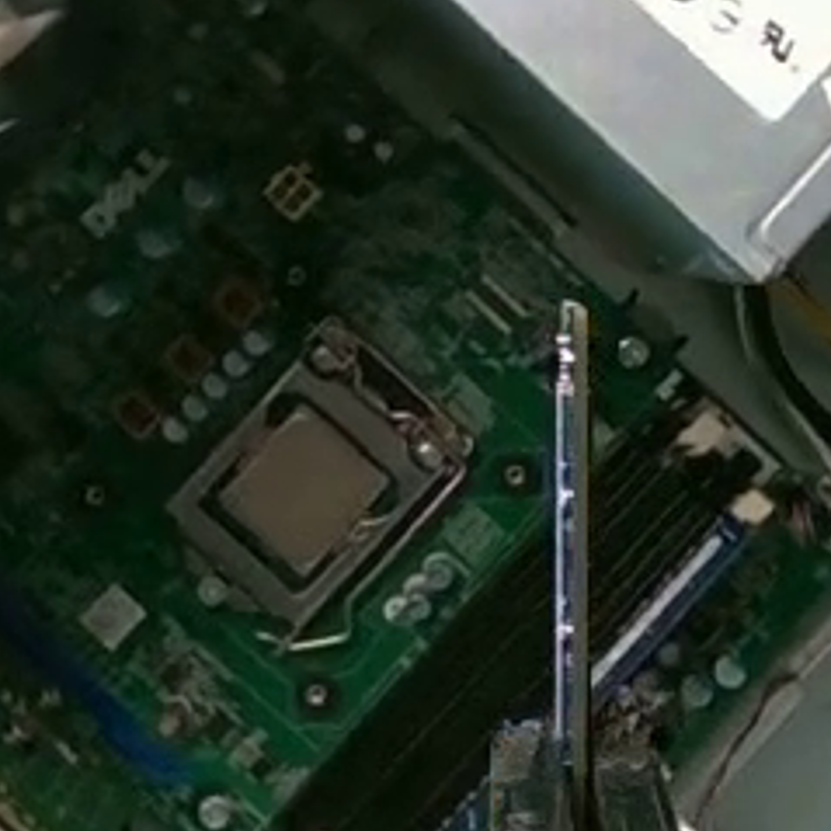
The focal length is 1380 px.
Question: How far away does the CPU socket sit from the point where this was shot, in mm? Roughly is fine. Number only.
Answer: 343

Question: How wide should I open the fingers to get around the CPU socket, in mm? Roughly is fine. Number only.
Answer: 66

